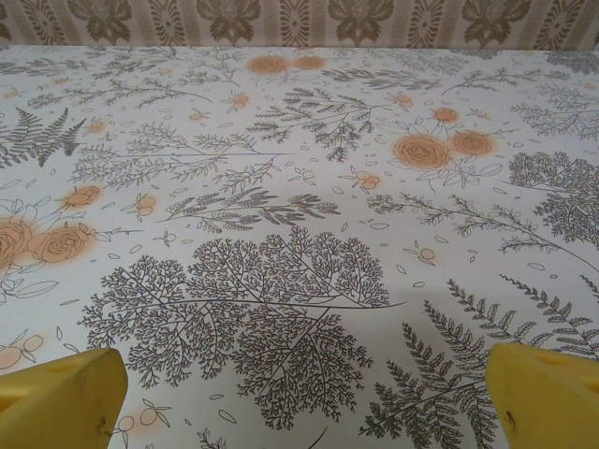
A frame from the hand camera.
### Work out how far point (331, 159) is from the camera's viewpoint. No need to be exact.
Roughly 26 centimetres

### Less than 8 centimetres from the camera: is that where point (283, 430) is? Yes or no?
No

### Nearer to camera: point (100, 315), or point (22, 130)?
Point (100, 315)

